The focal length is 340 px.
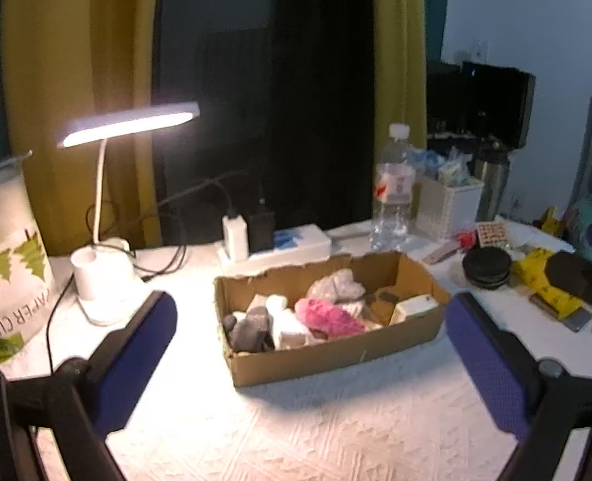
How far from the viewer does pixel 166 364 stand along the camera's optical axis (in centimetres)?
36.1

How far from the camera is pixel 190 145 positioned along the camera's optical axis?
2.794ft

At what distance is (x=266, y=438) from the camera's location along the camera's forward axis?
28.9 cm

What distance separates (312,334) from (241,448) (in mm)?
139

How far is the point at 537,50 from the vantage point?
1.464 meters

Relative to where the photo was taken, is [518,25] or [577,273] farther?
[518,25]

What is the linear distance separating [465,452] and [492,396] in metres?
0.274

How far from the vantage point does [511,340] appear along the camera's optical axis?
7.9cm

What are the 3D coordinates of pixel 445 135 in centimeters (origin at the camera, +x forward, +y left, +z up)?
(162.2, -79.4, 54.4)

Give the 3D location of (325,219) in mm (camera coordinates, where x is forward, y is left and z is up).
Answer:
(1272, -112, 77)

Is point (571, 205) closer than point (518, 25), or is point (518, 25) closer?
point (518, 25)

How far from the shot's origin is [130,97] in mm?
522

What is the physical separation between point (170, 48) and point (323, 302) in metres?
0.706

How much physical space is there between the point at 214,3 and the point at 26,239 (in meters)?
0.736

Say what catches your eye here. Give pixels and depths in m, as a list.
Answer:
- shallow cardboard box [339,356]: 0.351 m
- grey sock [251,329]: 0.310 m
- lit desk lamp [127,126]: 0.274 m

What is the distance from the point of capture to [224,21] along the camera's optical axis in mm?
749

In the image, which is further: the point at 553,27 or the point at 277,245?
the point at 553,27

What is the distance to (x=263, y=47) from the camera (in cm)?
86.1
